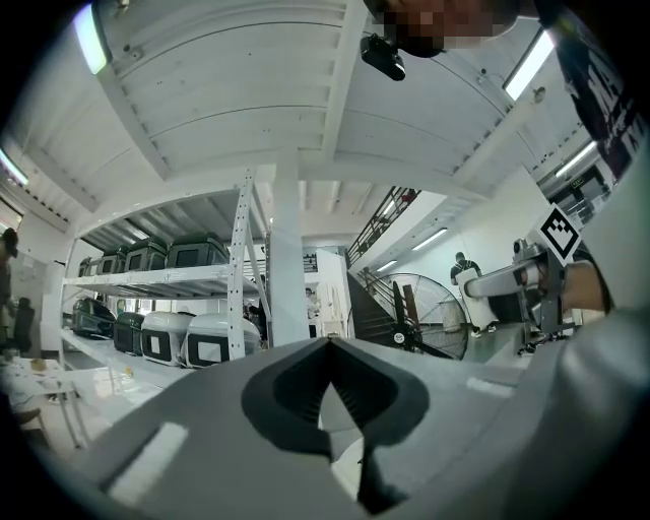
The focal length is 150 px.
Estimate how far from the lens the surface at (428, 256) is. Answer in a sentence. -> The distance from the camera to the surface at (428, 256) is 3.69m.
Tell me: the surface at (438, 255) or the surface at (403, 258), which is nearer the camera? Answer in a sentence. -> Of the surface at (438, 255) and the surface at (403, 258), the camera is closer to the surface at (438, 255).
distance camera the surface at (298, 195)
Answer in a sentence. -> Measured from the camera, the surface at (298, 195) is 1.17m away.
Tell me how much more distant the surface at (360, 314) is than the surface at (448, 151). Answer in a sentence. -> Along the optical axis, the surface at (360, 314) is offset behind the surface at (448, 151) by 2.38m.
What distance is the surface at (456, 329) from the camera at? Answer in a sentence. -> From where the picture was taken, the surface at (456, 329) is about 2.53m away.
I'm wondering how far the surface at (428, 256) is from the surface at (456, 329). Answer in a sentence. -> The estimated distance from the surface at (428, 256) to the surface at (456, 329) is 1.98m.
